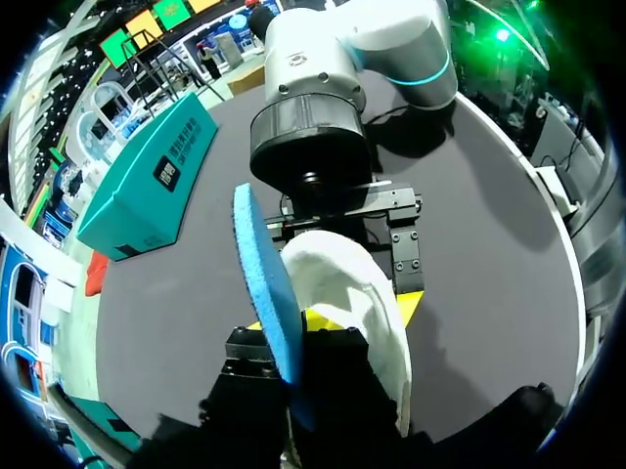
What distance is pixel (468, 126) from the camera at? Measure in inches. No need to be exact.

10 inches

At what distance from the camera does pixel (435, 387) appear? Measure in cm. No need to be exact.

12 centimeters

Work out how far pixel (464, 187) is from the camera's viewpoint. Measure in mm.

205 millimeters

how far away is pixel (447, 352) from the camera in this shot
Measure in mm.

134 millimeters

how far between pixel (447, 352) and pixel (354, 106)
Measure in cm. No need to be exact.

21 centimeters

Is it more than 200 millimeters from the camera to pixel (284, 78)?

nope

